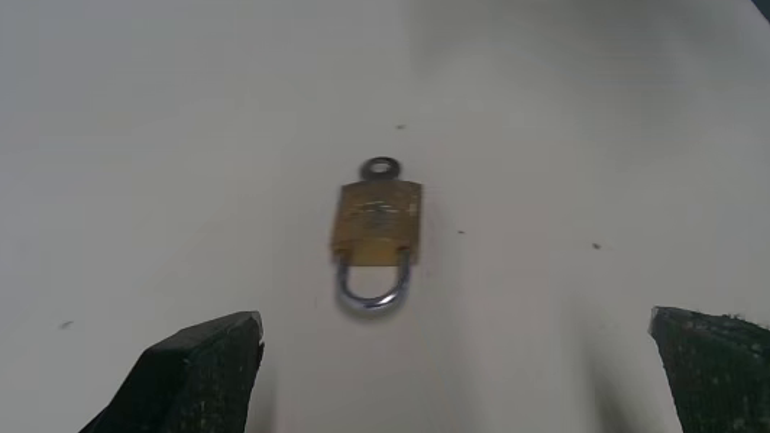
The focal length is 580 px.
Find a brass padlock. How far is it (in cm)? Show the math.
Position in the image: (375, 230)
Endpoints: (333, 232), (419, 237)
Size in pixels = sqrt((419 - 333)^2 + (237 - 232)^2) = 86 px
Physical size: about 2.2 cm
Distance = focal length * physical size / size in pixels = 580 * 2.2 / 86 = 14.8 cm
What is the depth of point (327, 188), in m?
0.174
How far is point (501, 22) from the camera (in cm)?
22.1
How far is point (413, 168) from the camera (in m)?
0.176
